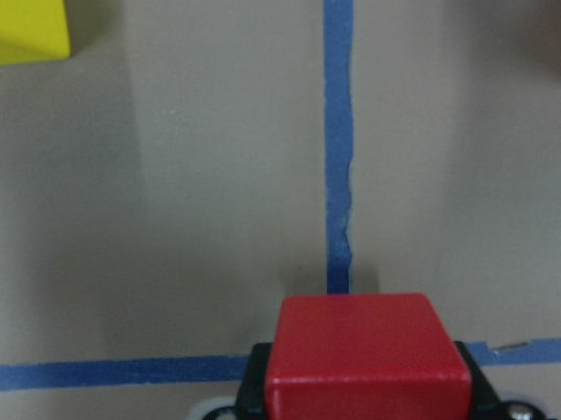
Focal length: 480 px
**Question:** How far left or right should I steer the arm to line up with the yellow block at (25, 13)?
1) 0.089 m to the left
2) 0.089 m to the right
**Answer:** 1) 0.089 m to the left

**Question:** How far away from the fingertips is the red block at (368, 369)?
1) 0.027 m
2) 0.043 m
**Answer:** 2) 0.043 m

